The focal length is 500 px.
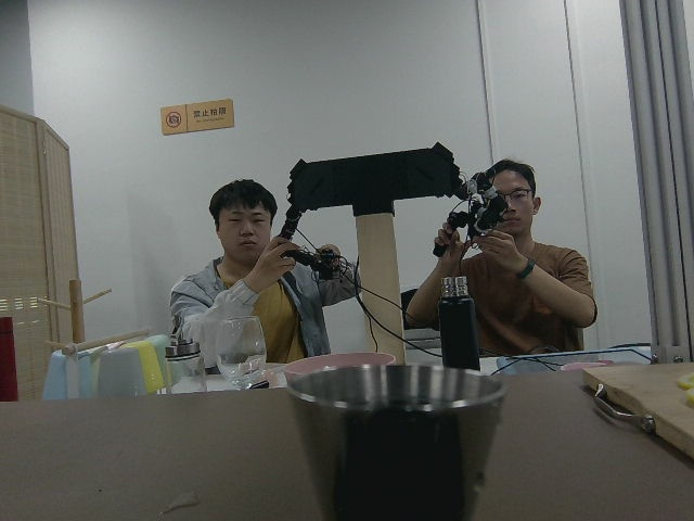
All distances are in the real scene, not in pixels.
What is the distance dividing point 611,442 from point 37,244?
200.4 cm

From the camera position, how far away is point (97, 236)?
8.931 feet

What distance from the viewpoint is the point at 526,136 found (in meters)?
2.490

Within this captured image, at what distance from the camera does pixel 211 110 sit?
2.685 metres

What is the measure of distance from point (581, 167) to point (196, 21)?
2137 mm

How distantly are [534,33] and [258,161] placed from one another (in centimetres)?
152.4

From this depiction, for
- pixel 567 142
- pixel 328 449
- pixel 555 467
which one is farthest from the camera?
pixel 567 142

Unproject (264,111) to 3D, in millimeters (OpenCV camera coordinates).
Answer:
(-439, -800, 2655)

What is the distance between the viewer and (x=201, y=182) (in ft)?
8.780

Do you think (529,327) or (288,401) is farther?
(529,327)

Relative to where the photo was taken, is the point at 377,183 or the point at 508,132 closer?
the point at 377,183

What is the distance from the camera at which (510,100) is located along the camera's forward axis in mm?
2504

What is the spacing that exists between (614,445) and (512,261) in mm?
1064

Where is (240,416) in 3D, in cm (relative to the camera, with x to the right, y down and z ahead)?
(-11.9, 17.0, 56.0)

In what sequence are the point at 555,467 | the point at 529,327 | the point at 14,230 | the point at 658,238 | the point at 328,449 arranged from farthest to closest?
the point at 14,230, the point at 529,327, the point at 658,238, the point at 555,467, the point at 328,449

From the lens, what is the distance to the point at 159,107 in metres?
2.716

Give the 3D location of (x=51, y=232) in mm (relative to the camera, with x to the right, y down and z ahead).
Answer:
(-1133, -117, 1927)

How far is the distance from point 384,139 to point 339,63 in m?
0.464

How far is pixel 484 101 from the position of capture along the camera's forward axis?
252.5cm

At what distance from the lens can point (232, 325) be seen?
76.7cm

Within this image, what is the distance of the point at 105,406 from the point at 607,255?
238.3cm

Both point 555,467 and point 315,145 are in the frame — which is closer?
point 555,467

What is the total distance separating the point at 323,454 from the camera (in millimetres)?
246
